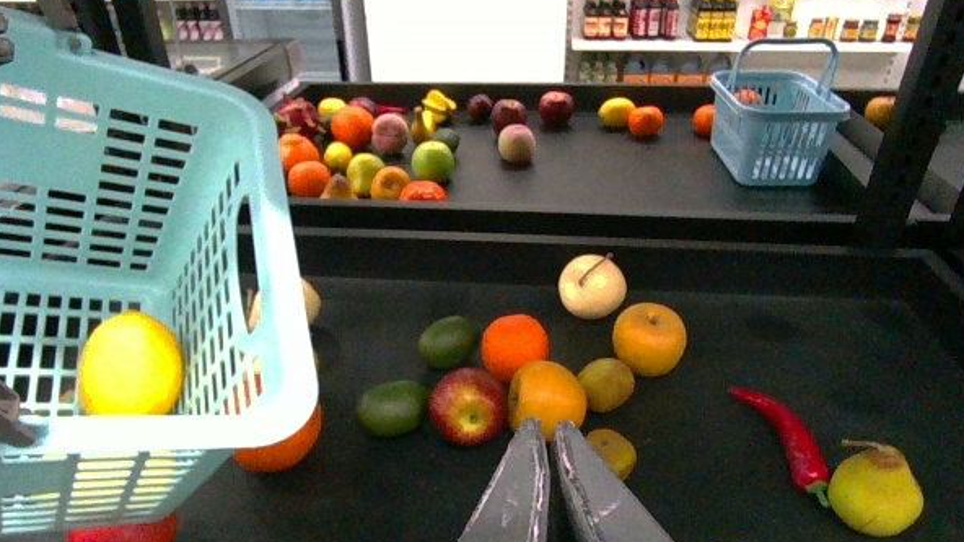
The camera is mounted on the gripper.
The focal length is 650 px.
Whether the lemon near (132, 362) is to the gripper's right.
No
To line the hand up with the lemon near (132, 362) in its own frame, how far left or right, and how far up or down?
Left: 9.9 inches and down: 7.4 inches
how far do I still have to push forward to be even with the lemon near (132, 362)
11.1 inches
